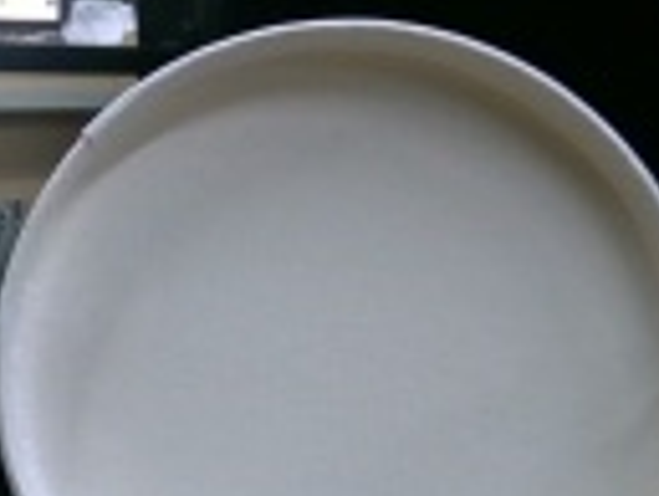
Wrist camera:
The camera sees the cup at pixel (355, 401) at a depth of 10 cm.
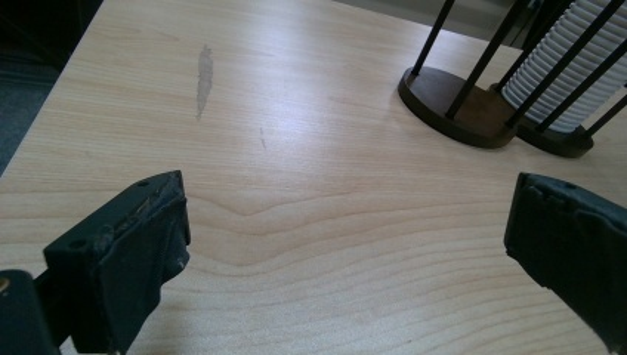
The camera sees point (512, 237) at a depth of 9 cm.
